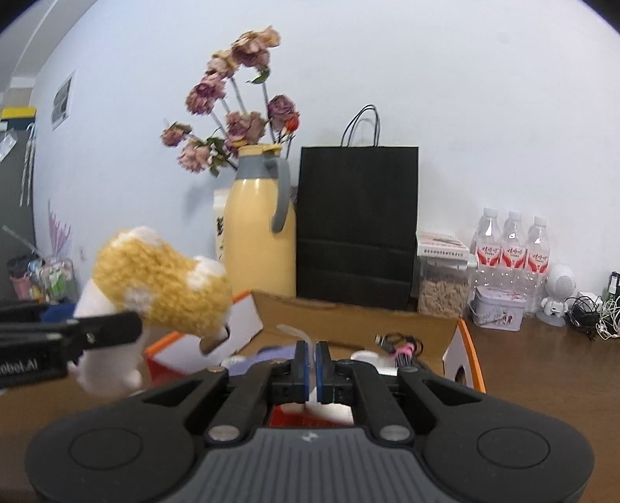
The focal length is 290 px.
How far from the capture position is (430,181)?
602mm

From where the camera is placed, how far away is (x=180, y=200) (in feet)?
2.916

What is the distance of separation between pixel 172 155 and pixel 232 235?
0.570 meters

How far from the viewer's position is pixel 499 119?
0.507 meters

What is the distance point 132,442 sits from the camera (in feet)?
0.138

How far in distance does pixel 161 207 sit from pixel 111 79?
79.9cm

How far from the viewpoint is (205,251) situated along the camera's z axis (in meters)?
0.881

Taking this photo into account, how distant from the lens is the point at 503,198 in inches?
21.27

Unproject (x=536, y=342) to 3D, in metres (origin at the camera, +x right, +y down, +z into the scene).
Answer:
(0.426, 0.159, 0.401)

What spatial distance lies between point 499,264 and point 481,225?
0.318ft

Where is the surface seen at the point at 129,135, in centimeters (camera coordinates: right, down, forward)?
(-72.5, -48.9, 94.7)

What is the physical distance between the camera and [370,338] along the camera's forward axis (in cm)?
40.3

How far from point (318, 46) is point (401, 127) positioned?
0.317 metres

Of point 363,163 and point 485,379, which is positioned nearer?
point 485,379

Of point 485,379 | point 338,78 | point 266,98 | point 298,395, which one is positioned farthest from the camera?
point 266,98

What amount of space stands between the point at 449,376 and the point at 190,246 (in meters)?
0.840

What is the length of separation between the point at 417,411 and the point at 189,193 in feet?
3.058

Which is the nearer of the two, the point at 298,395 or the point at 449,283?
the point at 298,395

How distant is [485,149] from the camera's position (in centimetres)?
53.7

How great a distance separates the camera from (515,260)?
1.658 ft

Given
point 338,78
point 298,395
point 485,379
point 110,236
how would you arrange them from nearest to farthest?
point 298,395
point 485,379
point 338,78
point 110,236

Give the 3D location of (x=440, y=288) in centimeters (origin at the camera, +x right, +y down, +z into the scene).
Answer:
(24.8, 6.6, 50.9)

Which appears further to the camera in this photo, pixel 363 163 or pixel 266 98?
pixel 266 98
